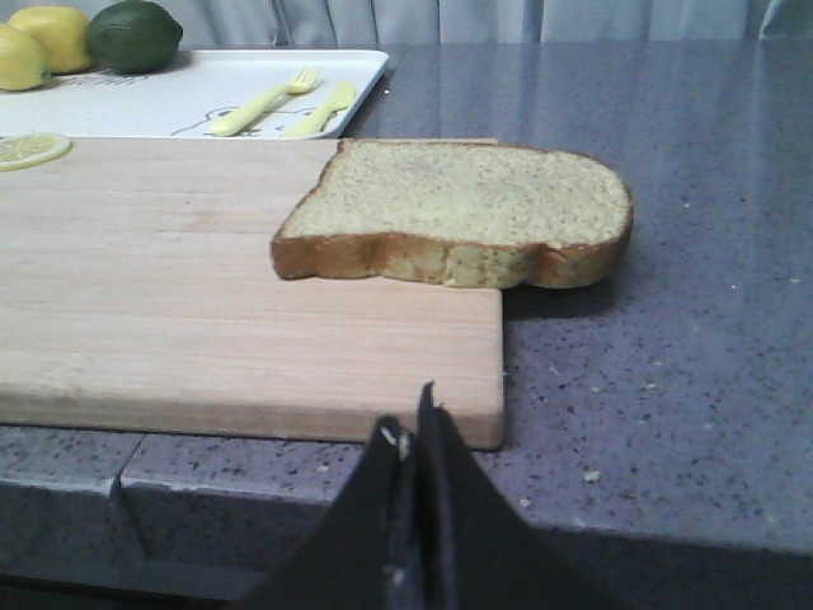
(1) remaining end effector advance to the yellow fork at (263, 102)? (Unit: millimetres) Answer in JSON.
Solution: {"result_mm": 411}
(2) what's the in-plane offset to the yellow fork at (263, 102) from the tool tip's line
(Unit: millimetres) Answer in JSON. Count right and down as positive.
Solution: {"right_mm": -114, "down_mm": -36}
